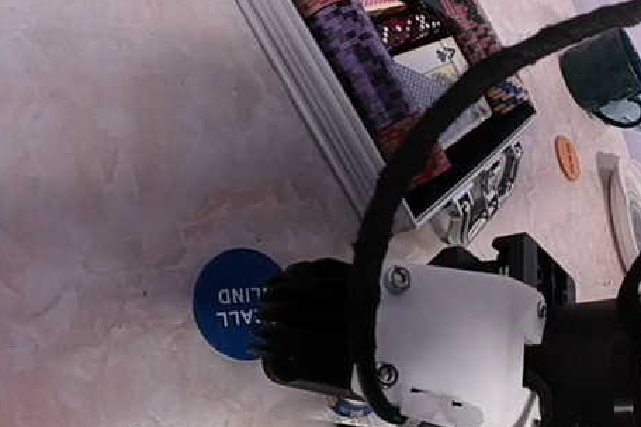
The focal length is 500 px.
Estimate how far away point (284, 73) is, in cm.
25.2
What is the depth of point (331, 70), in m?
0.23
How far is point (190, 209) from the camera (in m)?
0.21
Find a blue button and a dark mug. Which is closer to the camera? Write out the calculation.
Blue button: pixel (234, 277), depth: about 20.9 cm
Dark mug: pixel (602, 69), depth: about 50.2 cm
Compare the depths: 20.9 < 50.2
Closer: blue button
